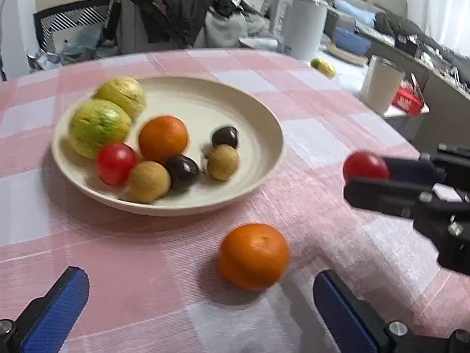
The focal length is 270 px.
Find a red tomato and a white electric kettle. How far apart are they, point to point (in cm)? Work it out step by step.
Red tomato: at (116, 160), depth ≈ 17.9 cm
White electric kettle: at (299, 17), depth ≈ 68.1 cm
Gap across the image ≈ 63.9 cm
Depth gap = 68.1 - 17.9 = 50.2 cm
Distance = sqrt(gap across the image^2 + depth gap^2) = sqrt(63.9^2 + 50.2^2) = 81.3 cm
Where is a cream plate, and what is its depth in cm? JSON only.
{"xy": [206, 105], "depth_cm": 28.8}
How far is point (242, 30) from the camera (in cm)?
109.3
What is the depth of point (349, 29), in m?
1.300
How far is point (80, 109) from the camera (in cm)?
18.8
